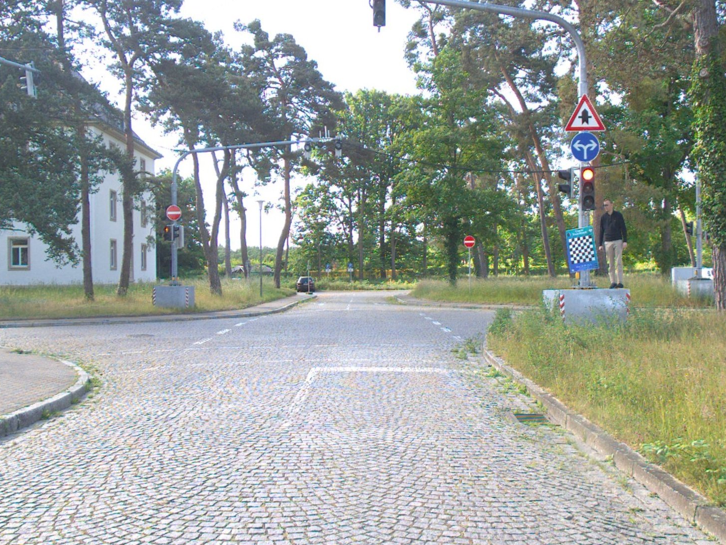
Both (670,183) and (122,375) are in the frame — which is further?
(670,183)

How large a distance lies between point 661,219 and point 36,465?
143 feet

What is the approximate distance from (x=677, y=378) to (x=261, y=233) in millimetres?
38711

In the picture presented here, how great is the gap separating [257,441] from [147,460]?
3.34 feet

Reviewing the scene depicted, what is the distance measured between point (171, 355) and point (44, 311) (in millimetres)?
15168

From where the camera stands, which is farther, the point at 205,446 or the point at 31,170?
the point at 31,170

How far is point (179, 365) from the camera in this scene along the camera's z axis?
14.7 metres

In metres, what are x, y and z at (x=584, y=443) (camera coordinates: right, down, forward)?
(2.17, 1.60, 7.84)

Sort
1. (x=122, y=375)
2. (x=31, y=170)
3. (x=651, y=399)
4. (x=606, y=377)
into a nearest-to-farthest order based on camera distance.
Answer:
1. (x=651, y=399)
2. (x=606, y=377)
3. (x=122, y=375)
4. (x=31, y=170)

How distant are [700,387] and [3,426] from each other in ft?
22.9

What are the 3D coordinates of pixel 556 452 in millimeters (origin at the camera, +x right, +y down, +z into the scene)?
(1781, 1578, 7369)

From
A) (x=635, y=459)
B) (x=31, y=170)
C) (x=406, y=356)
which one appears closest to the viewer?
(x=635, y=459)

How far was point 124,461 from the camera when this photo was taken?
272 inches

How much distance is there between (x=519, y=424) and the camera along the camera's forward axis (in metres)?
8.63

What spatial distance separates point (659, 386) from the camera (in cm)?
786

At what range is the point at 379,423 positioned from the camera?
8367 mm

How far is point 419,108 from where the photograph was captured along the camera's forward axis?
4577cm

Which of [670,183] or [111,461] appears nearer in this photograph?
[111,461]

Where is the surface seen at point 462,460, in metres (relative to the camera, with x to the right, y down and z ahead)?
(0.84, 1.51, 6.78)

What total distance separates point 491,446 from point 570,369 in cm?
406

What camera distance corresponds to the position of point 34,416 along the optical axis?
9285mm

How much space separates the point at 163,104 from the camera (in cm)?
3383

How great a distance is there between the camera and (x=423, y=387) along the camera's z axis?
36.0 ft
